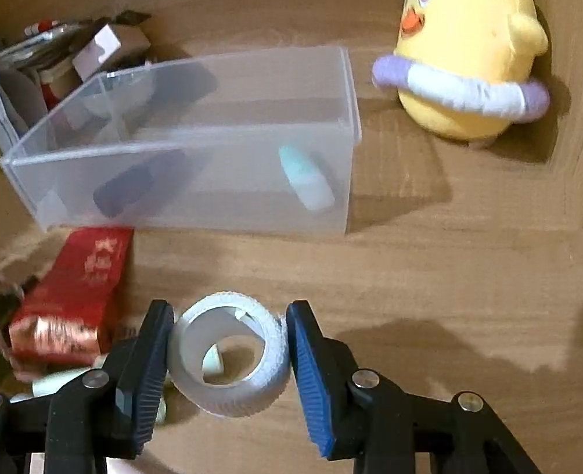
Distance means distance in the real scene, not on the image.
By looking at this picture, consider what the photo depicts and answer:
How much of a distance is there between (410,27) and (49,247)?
1.143 feet

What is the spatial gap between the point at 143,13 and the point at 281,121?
0.771 ft

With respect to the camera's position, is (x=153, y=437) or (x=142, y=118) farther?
(x=142, y=118)

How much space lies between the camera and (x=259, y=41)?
375 mm

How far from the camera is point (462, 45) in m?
0.21

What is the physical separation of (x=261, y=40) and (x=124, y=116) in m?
0.18

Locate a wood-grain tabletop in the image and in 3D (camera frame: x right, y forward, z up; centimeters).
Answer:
(436, 256), at (9.1, 21.1, -1.2)

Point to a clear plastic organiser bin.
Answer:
(187,198)

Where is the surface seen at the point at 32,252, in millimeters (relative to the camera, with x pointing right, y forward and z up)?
(-210, 238, -15)

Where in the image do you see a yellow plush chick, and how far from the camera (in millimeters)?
(471,35), 204 millimeters

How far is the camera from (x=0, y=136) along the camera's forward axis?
32.4cm

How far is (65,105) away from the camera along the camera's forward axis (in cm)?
26.4

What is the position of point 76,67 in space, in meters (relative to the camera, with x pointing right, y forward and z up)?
(-0.247, 0.333, 0.203)

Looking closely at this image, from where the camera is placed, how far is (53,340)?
5.74 inches

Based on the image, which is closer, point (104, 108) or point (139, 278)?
point (139, 278)

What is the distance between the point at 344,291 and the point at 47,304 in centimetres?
16.6

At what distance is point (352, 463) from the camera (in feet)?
0.44

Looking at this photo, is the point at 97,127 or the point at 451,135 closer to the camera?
the point at 451,135

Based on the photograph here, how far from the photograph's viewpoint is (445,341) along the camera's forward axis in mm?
172

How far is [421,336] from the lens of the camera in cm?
17.5
